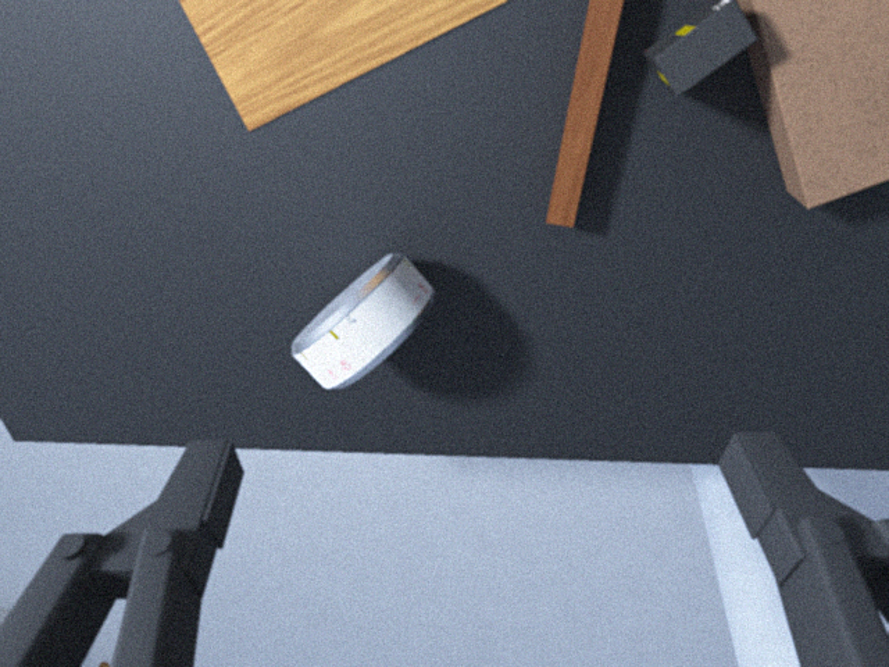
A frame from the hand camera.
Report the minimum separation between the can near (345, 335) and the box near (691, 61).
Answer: ~152 mm
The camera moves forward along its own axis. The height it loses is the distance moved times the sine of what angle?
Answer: ~59°
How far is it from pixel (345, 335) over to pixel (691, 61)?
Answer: ~196 mm
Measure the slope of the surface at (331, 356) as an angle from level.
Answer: ~3°
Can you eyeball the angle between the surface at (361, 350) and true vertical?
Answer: ~72°
